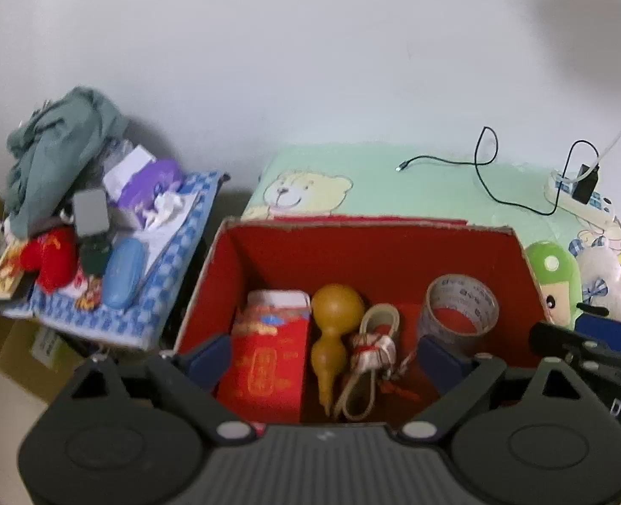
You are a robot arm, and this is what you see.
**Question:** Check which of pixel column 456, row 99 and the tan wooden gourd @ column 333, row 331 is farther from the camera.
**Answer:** Pixel column 456, row 99

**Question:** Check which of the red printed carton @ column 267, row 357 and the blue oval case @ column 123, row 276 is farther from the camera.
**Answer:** The blue oval case

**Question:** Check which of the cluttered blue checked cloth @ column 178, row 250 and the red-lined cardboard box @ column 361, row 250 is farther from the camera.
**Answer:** The cluttered blue checked cloth

